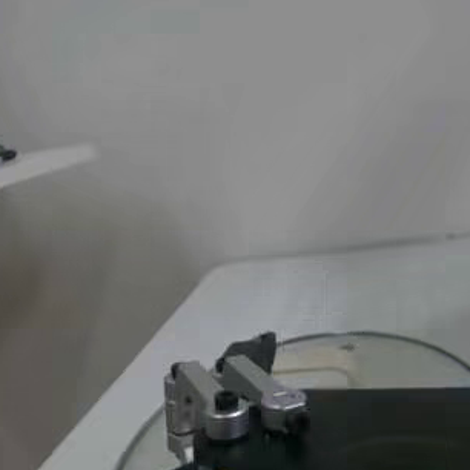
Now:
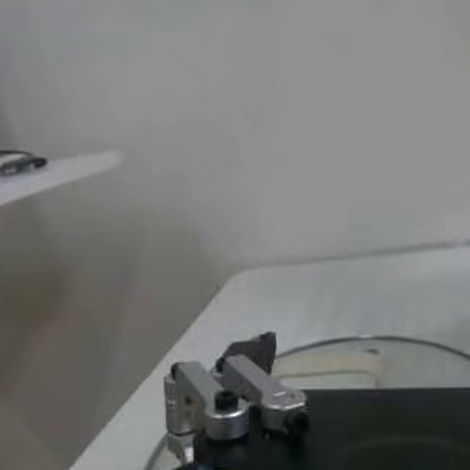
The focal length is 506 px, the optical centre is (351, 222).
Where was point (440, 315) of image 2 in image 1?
[417, 311]
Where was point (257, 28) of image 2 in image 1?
[235, 19]
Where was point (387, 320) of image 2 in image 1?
[365, 315]
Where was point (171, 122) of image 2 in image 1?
[147, 114]
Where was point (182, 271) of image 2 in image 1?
[158, 266]
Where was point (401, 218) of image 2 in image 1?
[381, 213]
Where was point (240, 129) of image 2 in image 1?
[218, 122]
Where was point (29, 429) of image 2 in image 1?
[2, 427]
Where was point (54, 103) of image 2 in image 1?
[25, 94]
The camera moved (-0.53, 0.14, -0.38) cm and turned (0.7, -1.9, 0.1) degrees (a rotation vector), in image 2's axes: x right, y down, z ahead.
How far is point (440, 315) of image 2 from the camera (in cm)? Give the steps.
Match in image 1: (417, 311)
Lens distortion: small
With the camera's turn undone = (417, 311) rotated by (-0.7, 1.9, -0.1) degrees = (434, 318)
Shift in x = 434 − 440 = -6 px, too small to triangulate
Depth by eye ≈ 53.5 cm
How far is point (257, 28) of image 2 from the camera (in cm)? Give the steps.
Match in image 1: (235, 19)
Lens distortion: small
With the camera's turn undone = (235, 19) rotated by (-0.7, 1.9, -0.1) degrees = (253, 28)
Shift in x = 253 − 257 = -4 px, too small to triangulate
Depth by eye ≈ 66.5 cm
